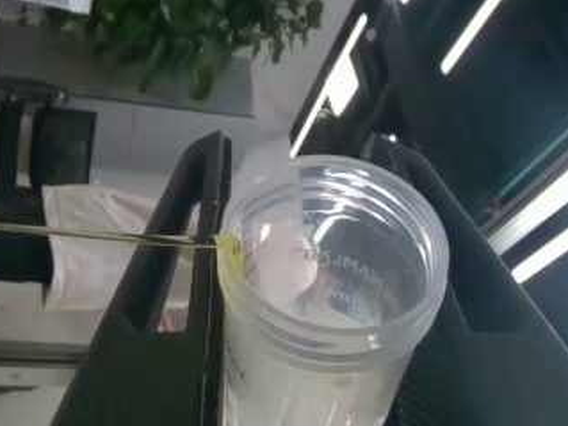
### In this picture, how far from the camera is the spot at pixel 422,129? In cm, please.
approx. 487.6 centimeters

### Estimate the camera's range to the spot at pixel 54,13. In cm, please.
approx. 273.9 centimeters

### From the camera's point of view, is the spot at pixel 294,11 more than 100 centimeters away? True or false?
true

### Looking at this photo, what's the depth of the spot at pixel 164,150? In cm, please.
approx. 354.5 centimeters

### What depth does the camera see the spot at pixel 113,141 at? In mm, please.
approx. 3412 millimeters

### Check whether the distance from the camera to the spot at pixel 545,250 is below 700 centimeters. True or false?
true

